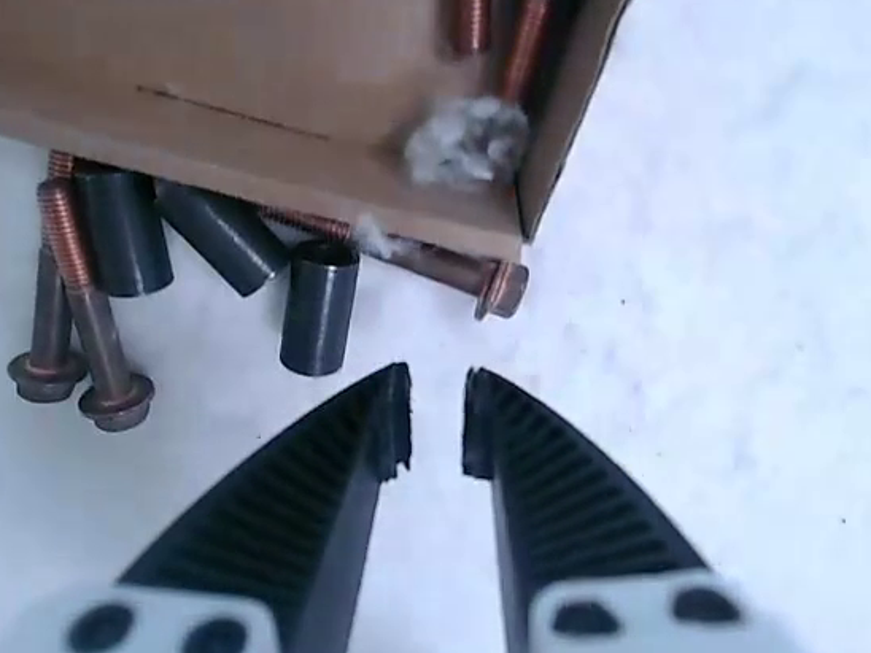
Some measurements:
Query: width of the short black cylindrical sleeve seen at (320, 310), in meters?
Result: That'd be about 0.016 meters.
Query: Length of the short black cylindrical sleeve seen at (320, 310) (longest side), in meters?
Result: Approximately 0.036 meters.
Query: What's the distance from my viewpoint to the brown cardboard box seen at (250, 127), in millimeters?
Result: Approximately 171 millimeters.
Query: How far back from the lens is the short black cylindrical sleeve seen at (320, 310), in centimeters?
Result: It's roughly 18.1 centimeters from the lens.
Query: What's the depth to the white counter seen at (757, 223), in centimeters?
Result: Close to 18.9 centimeters.
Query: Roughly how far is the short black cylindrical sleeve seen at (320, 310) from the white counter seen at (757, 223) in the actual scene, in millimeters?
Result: Close to 116 millimeters.
